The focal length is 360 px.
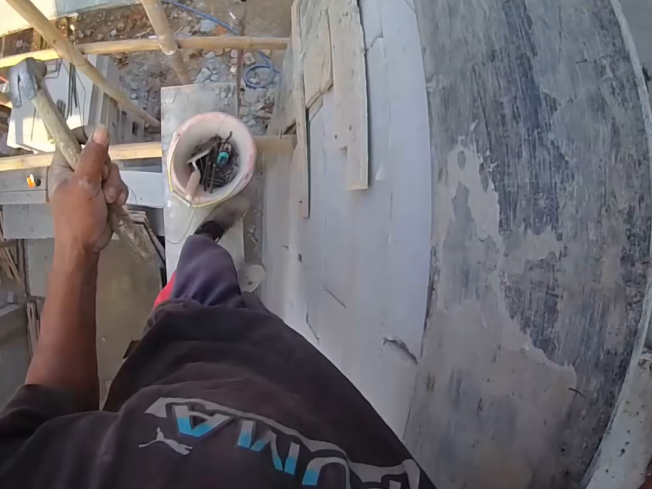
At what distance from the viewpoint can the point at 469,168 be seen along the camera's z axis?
285 mm

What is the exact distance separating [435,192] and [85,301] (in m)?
0.371

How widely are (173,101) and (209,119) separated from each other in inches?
9.81

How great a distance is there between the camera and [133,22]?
2.574m

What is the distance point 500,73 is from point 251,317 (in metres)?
0.403

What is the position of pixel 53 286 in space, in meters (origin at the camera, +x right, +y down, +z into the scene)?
(-0.257, 0.050, 0.270)

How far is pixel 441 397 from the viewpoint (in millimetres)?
312

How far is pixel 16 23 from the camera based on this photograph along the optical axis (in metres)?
1.026

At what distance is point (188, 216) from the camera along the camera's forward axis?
121.5 centimetres

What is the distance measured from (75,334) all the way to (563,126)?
17.23 inches

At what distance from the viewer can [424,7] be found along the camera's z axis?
31.2 cm

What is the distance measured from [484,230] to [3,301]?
3409 mm

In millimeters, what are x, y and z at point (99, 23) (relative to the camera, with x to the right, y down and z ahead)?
(-2066, -2097, 2402)

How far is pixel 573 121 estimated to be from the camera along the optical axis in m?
0.167

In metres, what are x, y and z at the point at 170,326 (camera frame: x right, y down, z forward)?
(-0.198, 0.112, 0.428)

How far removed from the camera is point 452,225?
315 millimetres

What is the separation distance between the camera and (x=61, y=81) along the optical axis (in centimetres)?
142.8
